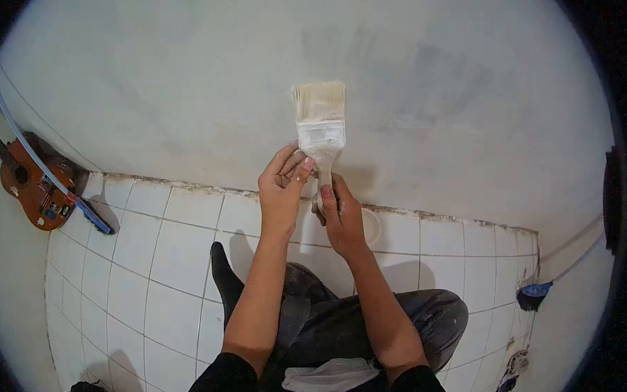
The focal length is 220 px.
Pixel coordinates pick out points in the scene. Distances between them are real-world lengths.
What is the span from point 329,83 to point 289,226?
205 millimetres

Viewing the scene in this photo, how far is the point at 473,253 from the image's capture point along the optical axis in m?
0.598

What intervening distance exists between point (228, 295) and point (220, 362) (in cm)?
16.0

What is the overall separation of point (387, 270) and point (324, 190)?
1.188 ft

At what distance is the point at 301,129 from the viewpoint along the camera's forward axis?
0.884 ft

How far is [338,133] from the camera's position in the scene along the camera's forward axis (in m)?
0.273

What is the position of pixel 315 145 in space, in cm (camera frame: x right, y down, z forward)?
(0.3, -6.8, 28.4)

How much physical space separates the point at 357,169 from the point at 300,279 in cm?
25.6

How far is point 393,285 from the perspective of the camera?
53.5 cm

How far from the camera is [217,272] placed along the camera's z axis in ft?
1.289

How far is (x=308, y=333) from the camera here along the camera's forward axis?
0.330 metres

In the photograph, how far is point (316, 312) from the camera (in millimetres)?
354

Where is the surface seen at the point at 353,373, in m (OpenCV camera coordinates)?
(0.088, 0.338, 0.303)

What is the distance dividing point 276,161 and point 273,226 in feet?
0.302

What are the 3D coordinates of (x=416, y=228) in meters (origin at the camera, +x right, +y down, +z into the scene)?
(0.316, 0.096, 0.599)

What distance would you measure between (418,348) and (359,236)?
0.778 feet

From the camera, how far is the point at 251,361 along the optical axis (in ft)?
0.835

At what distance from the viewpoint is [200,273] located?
0.512 meters
